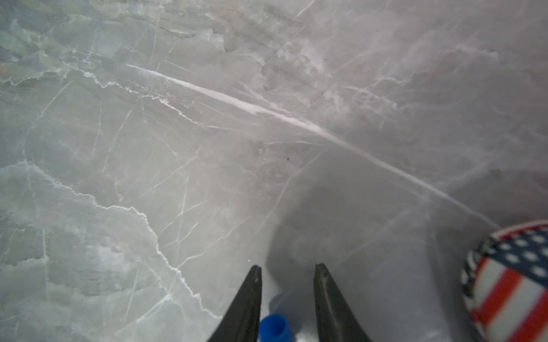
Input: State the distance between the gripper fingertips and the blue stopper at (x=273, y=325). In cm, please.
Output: Roughly 2.4 centimeters
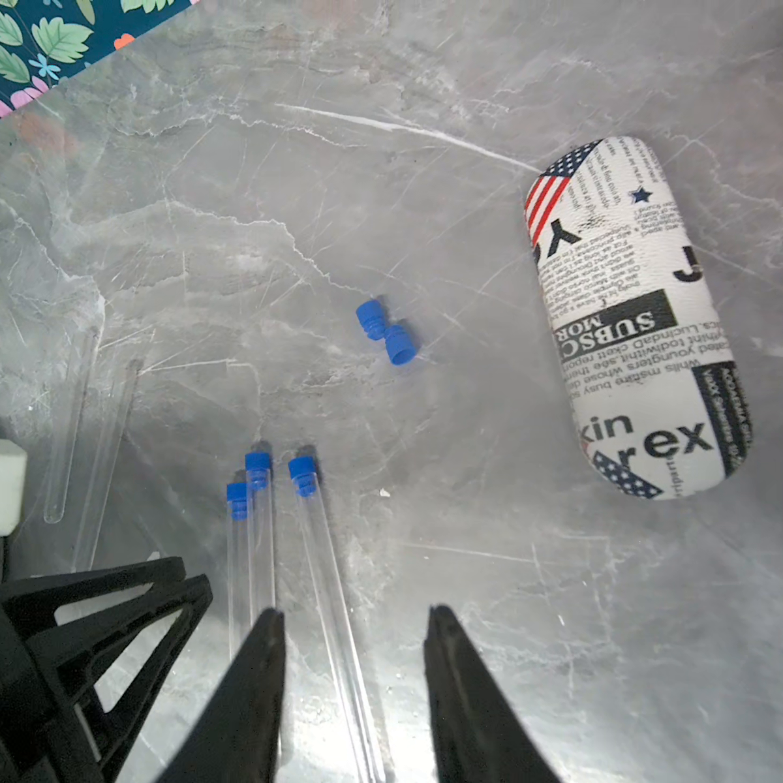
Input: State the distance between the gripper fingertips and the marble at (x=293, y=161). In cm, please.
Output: Roughly 32.8 centimeters
